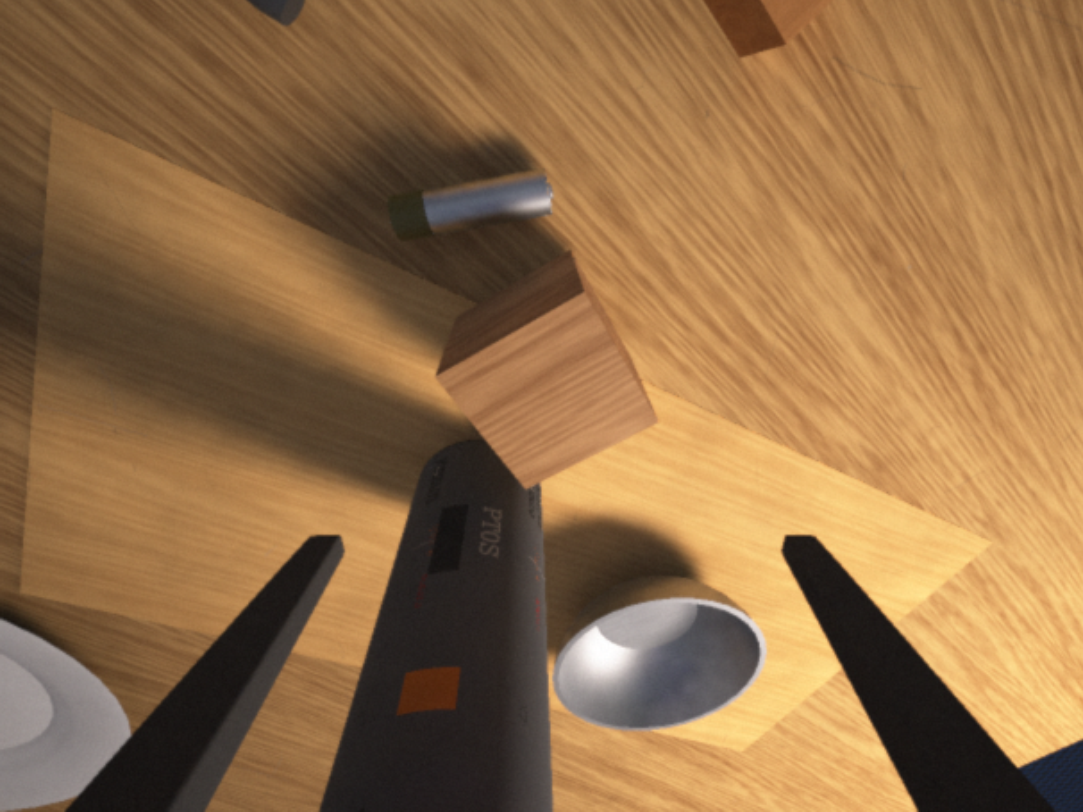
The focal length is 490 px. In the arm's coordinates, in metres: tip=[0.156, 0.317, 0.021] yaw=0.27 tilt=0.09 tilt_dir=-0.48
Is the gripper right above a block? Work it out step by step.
Block: pixel (544, 372)
Where the gripper would land: (550, 389)
Gap right in the picture ≈ -0.002 m
Gap up in the picture ≈ 0.006 m
Picture right, in the arm's axes = (cos(yaw), sin(yaw)) = (cos(0.27), sin(0.27)) = (0.964, 0.267)
Picture up, in the arm's axes = (-sin(yaw), cos(yaw)) = (-0.267, 0.964)
Move = gap right * picture right + gap up * picture up = -0.002 * (0.964, 0.267) + 0.006 * (-0.267, 0.964) = (-0.004, 0.005) m
New position = tip + move = (0.156, 0.317) + (-0.004, 0.005) = (0.152, 0.322) m
Length of the move = sqrt((-0.004)^2 + 0.005^2) = 0.006 m
Lined up (within 0.02 m)? 0.006 < 0.02, so yes
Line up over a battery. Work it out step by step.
Battery: pixel (470, 204)
Where the gripper would land: (550, 389)
Gap right in the picture ≈ -0.022 m
Gap up in the picture ≈ 0.047 m
Picture right, in the arm's axes = (cos(yaw), sin(yaw)) = (cos(0.27), sin(0.27)) = (0.964, 0.267)
Picture up, in the arm's axes = (-sin(yaw), cos(yaw)) = (-0.267, 0.964)
Move = gap right * picture right + gap up * picture up = -0.022 * (0.964, 0.267) + 0.047 * (-0.267, 0.964) = (-0.034, 0.039) m
New position = tip + move = (0.156, 0.317) + (-0.034, 0.039) = (0.122, 0.356) m
Length of the move = sqrt((-0.034)^2 + 0.039^2) = 0.052 m
Already lined up (within 0.02 m)? 0.052 >= 0.02, so no
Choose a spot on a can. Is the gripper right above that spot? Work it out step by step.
Can: pixel (456, 655)
Where the gripper would land: (550, 389)
Gap right in the picture ≈ -0.026 m
Gap up in the picture ≈ -0.048 m
Picture right, in the arm's axes = (cos(yaw), sin(yaw)) = (cos(0.27), sin(0.27)) = (0.964, 0.267)
Picture up, in the arm's axes = (-sin(yaw), cos(yaw)) = (-0.267, 0.964)
Move = gap right * picture right + gap up * picture up = -0.026 * (0.964, 0.267) + (-0.048) * (-0.267, 0.964) = (-0.012, -0.053) m
New position = tip + move = (0.156, 0.317) + (-0.012, -0.053) = (0.144, 0.264) m
Length of the move = sqrt((-0.012)^2 + (-0.053)^2) = 0.054 m
Lined up (within 0.02 m)? 0.054 >= 0.02, so no
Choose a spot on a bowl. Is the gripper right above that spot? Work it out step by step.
Bowl: pixel (656, 655)
Where the gripper would land: (550, 389)
Gap right in the picture ≈ 0.060 m
Gap up in the picture ≈ -0.197 m
Picture right, in the arm's axes = (cos(yaw), sin(yaw)) = (cos(0.27), sin(0.27)) = (0.964, 0.267)
Picture up, in the arm's axes = (-sin(yaw), cos(yaw)) = (-0.267, 0.964)
Move = gap right * picture right + gap up * picture up = 0.060 * (0.964, 0.267) + (-0.197) * (-0.267, 0.964) = (0.110, -0.174) m
New position = tip + move = (0.156, 0.317) + (0.110, -0.174) = (0.266, 0.143) m
Length of the move = sqrt(0.110^2 + (-0.174)^2) = 0.206 m
Lined up (within 0.02 m)? 0.206 >= 0.02, so no
